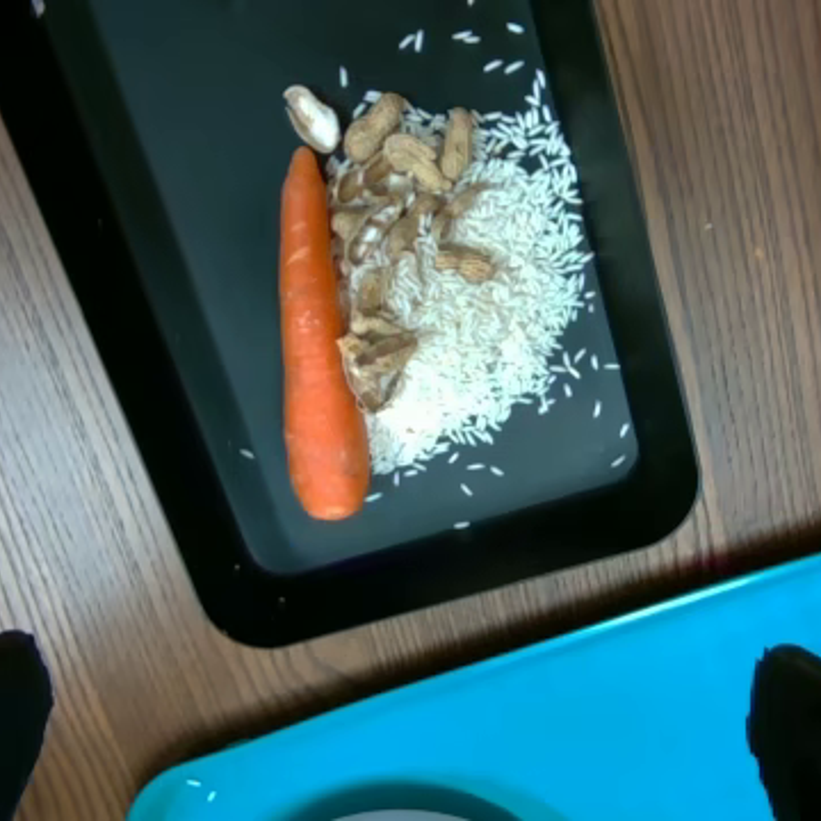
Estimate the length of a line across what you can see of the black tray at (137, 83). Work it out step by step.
True size ≈ 19.2 cm
Edges: (92, 330), (630, 185)
Size in the image = sqrt((630 - 92)^2 + (330 - 185)^2) = 557 px
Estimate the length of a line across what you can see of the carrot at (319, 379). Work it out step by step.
True size ≈ 13.2 cm
Edges: (294, 155), (335, 517)
Size in the image = sqrt((335 - 294)^2 + (517 - 155)^2) = 364 px
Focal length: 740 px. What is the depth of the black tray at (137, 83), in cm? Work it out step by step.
Distance from the camera = focal length * true size / size in the image = 740 * 19.2 / 557 = 25.5 cm
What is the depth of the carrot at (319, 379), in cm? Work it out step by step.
Distance from the camera = focal length * true size / size in the image = 740 * 13.2 / 364 = 26.8 cm
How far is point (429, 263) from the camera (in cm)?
26.2
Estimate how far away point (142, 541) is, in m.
0.31
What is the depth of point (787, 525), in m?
0.31
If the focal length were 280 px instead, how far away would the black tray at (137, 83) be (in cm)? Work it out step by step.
Distance from the camera = focal length * true size / size in the image = 280 * 19.2 / 557 = 9.7 cm
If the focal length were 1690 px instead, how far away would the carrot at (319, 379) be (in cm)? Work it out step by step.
Distance from the camera = focal length * true size / size in the image = 1690 * 13.2 / 364 = 61.3 cm
